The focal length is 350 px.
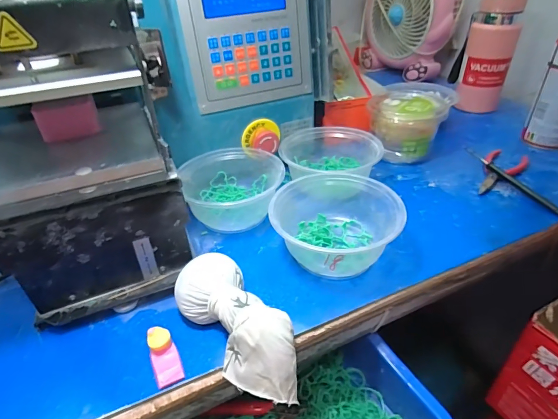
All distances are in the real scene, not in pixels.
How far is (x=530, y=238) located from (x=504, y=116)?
0.356 m

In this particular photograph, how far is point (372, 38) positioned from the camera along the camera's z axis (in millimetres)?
898

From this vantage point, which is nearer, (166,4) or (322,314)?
(322,314)

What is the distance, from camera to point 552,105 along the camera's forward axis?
52.8 cm

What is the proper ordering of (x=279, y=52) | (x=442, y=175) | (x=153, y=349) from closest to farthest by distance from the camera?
(x=153, y=349)
(x=279, y=52)
(x=442, y=175)

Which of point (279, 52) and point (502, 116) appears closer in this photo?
point (279, 52)

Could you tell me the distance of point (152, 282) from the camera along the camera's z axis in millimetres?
351

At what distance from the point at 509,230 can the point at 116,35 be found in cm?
43.8

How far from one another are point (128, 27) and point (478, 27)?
63.6 cm

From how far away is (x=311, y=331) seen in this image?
32.3 cm

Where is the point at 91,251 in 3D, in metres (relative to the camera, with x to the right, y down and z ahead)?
(-0.168, 0.038, 0.311)

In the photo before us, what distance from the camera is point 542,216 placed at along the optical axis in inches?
16.98

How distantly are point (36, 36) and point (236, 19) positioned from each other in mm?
262

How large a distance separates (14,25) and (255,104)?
30.4 centimetres

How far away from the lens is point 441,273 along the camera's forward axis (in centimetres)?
37.4

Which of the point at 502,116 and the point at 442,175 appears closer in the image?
the point at 442,175

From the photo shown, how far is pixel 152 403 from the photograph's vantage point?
27.5 cm

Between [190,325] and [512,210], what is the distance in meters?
0.406

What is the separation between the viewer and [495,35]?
0.624m

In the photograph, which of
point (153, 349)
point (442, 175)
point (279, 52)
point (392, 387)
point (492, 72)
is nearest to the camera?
point (153, 349)

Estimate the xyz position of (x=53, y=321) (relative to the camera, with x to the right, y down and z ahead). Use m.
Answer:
(-0.208, 0.104, 0.319)

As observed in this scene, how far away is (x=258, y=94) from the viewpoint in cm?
47.2

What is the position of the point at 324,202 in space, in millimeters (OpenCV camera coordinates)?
(55, -8, 434)
